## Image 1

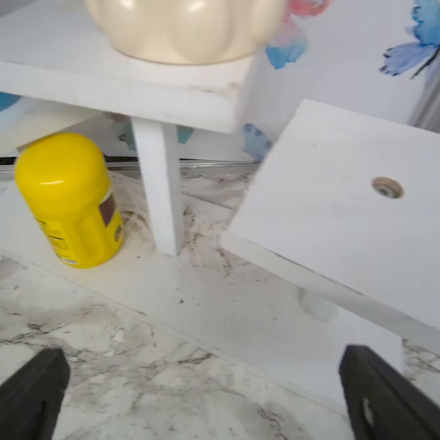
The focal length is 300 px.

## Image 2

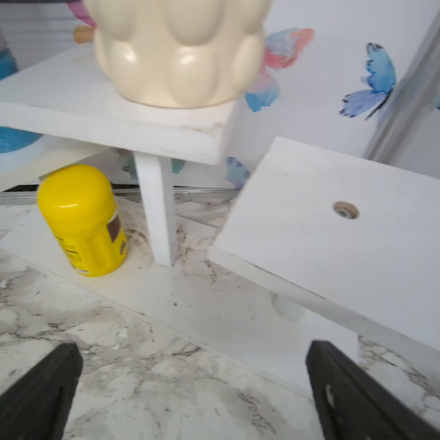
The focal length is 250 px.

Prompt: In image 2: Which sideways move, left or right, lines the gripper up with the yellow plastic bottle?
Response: left

